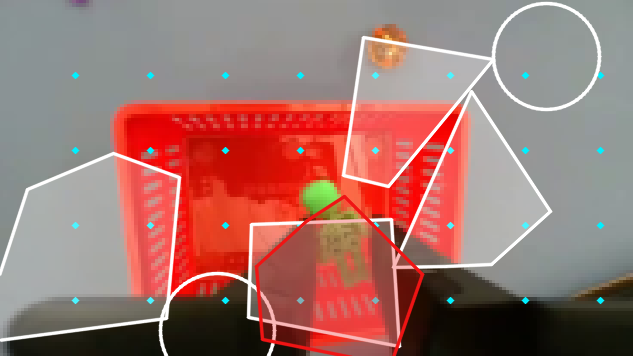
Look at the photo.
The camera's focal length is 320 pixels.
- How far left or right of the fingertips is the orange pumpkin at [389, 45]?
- Right by 3.2 cm.
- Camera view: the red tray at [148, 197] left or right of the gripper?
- Left.
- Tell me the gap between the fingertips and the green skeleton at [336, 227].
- About 0.7 cm.
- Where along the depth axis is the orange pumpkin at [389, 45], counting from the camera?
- About 18.8 cm.
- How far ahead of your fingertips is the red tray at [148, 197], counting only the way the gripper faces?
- About 3.0 cm.
